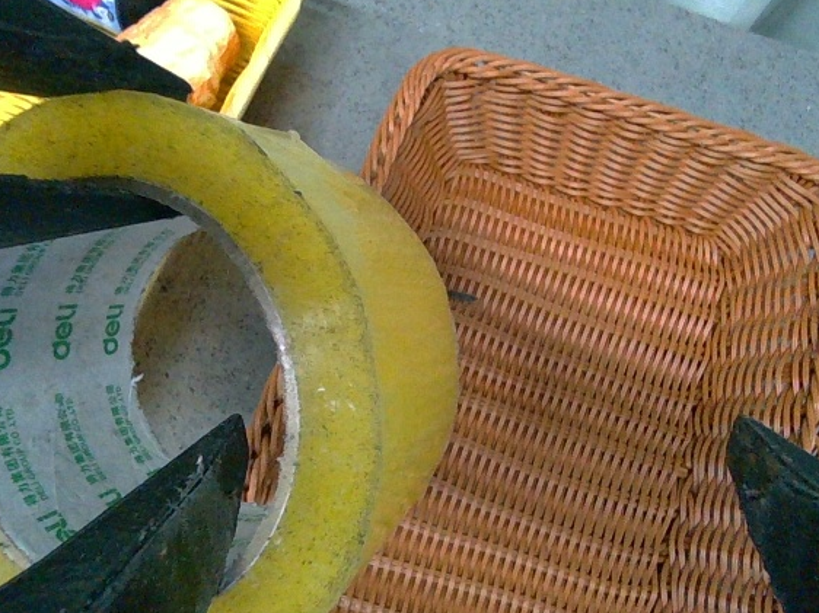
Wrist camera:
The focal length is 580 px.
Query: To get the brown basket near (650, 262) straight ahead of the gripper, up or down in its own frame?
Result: down
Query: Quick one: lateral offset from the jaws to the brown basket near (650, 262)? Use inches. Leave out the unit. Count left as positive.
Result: -4.6
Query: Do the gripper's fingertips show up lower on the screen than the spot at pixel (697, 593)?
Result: no
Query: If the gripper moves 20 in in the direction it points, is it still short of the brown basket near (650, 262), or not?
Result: no
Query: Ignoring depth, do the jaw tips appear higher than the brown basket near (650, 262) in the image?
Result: no
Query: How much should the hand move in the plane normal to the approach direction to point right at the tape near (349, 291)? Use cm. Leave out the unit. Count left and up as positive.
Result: (+2.1, +2.4)
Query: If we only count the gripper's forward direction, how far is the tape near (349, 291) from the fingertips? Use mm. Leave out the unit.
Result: 5
